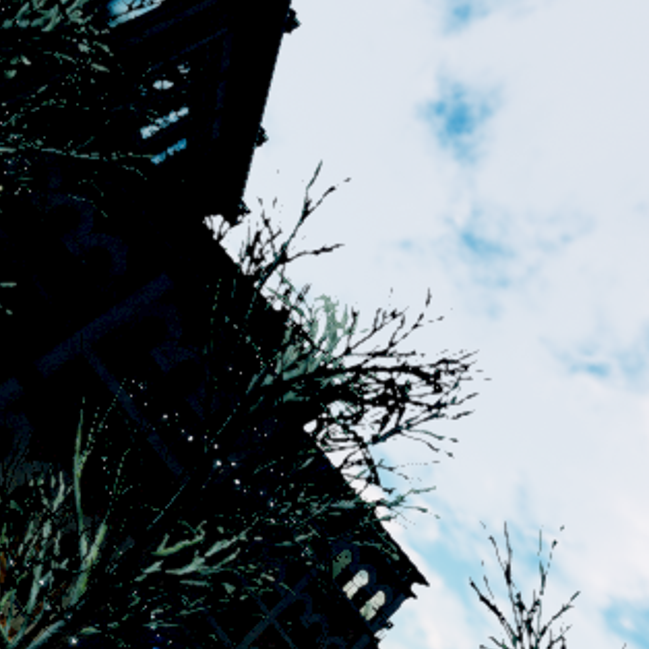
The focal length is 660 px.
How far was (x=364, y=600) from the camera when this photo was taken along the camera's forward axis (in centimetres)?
2731

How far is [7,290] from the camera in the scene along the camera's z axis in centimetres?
1092

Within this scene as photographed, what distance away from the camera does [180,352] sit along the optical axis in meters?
11.3

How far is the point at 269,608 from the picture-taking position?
26502 millimetres

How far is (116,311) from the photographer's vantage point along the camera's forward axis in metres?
11.1

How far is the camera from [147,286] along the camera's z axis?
11.3 m

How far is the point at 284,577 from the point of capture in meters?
26.8

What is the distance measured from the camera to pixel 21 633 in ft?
26.1

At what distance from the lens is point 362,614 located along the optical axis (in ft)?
89.7
